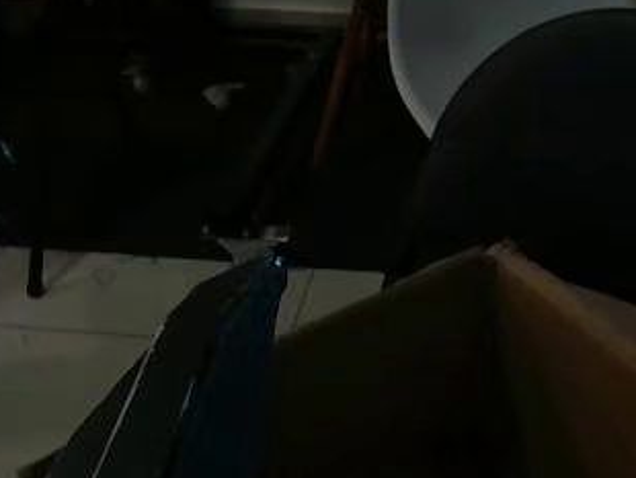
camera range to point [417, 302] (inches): 20.8
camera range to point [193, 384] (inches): 3.2
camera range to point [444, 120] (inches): 21.9
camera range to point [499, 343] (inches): 22.3
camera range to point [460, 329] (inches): 22.1
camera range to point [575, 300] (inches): 19.6
